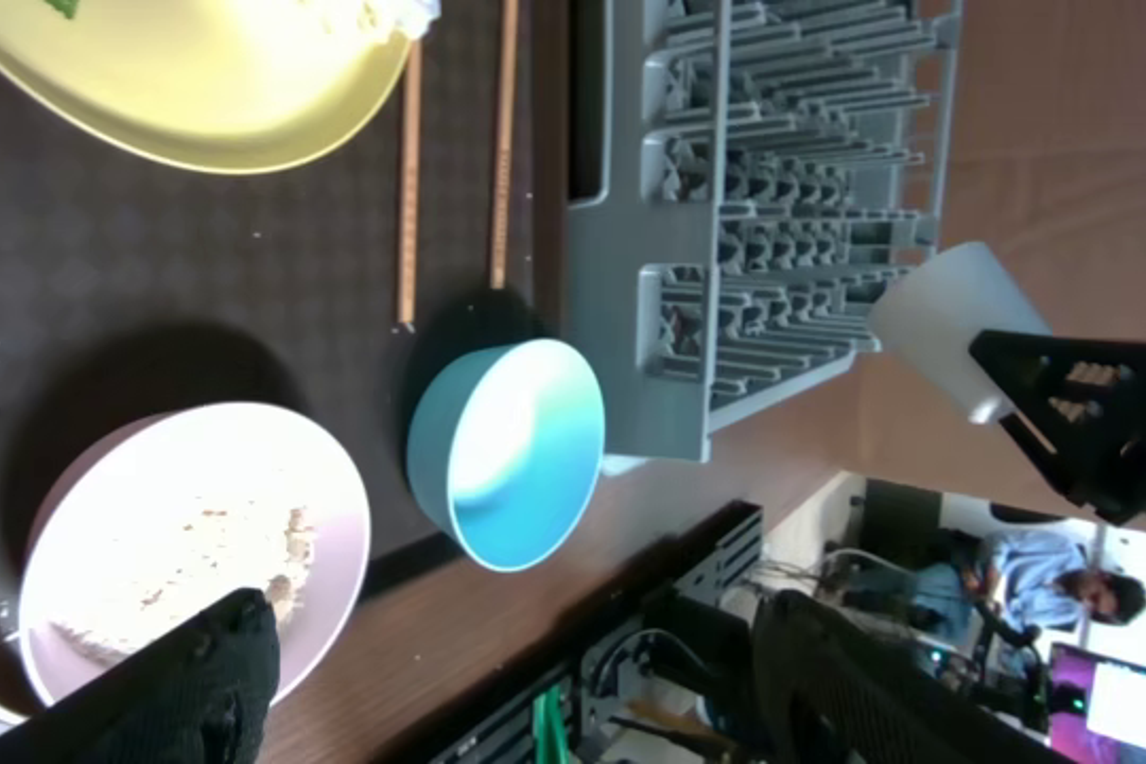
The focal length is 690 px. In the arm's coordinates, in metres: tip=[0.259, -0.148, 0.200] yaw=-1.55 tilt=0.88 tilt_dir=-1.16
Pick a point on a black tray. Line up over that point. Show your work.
Black tray: pixel (143, 287)
Where the gripper would land: (57, 415)
Gap right in the picture: about 0.030 m
Gap up in the picture: about 0.042 m
Picture right, in the arm's axes = (cos(yaw), sin(yaw)) = (cos(-1.55), sin(-1.55)) = (0.021, -1.000)
Picture up, in the arm's axes = (-sin(yaw), cos(yaw)) = (1.000, 0.021)
Move = gap right * picture right + gap up * picture up = 0.030 * (0.021, -1.000) + 0.042 * (1.000, 0.021) = (0.043, -0.029) m
Goal = tip + move = (0.259, -0.148) + (0.043, -0.029) = (0.302, -0.177) m
Length of the move = sqrt(0.043^2 + (-0.029)^2) = 0.052 m
Already lined up (within 0.02 m)? 0.052 >= 0.02, so no
